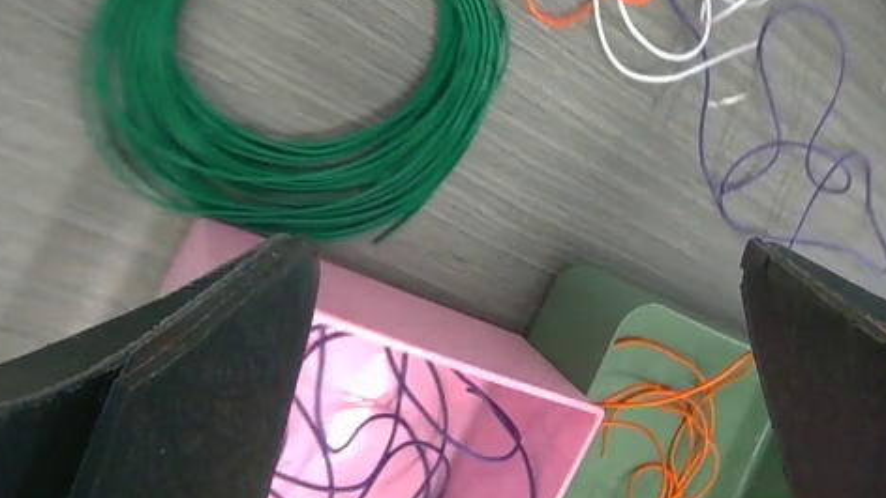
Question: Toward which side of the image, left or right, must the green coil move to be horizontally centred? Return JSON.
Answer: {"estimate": "right"}

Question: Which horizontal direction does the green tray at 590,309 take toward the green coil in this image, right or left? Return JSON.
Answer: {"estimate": "left"}

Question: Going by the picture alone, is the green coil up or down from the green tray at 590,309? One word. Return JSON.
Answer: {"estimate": "up"}

